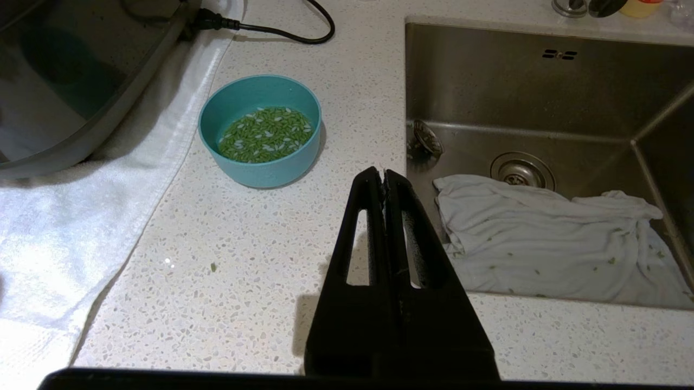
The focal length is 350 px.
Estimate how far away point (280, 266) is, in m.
0.312
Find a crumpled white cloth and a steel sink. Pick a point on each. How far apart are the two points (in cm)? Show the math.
Crumpled white cloth: at (553, 238), depth ≈ 55.7 cm
Steel sink: at (543, 91), depth ≈ 57.8 cm
Offset in the image plane ≈ 24.2 cm
Depth offset = 57.8 − 55.7 = 2.1 cm
Total distance = √(offset in the image plane² + depth offset²) = √(24.2² + 2.1²) = 24.3 cm
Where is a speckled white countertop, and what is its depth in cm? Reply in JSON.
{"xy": [260, 254], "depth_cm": 31.7}
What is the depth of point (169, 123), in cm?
39.1
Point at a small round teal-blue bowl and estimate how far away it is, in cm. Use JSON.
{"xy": [260, 130], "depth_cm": 36.3}
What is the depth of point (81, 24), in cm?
25.8
